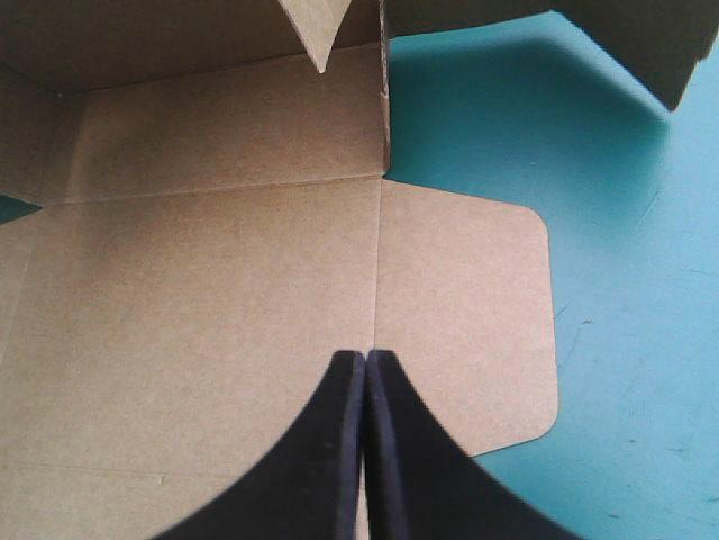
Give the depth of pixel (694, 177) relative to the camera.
29.7 centimeters
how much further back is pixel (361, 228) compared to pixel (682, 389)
7.8 centimeters
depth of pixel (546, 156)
32.5 centimeters
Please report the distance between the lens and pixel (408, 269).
32.3 centimeters
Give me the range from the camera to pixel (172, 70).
42.1 centimeters
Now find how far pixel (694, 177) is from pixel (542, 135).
8.2 centimeters
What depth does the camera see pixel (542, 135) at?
33.0 centimeters
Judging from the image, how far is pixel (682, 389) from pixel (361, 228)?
18.6 centimeters
